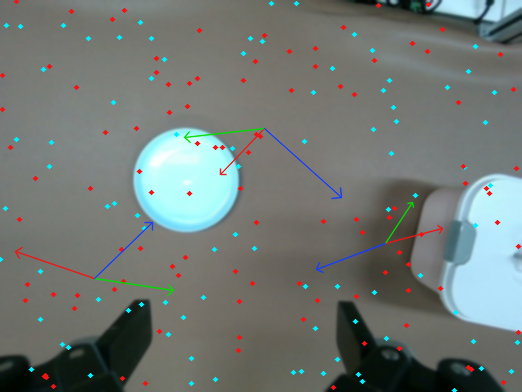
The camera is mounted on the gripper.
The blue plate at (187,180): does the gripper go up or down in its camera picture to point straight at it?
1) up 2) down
1
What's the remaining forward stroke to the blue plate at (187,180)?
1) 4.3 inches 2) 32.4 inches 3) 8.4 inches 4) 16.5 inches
4
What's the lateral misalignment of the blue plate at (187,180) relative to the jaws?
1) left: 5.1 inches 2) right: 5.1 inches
1
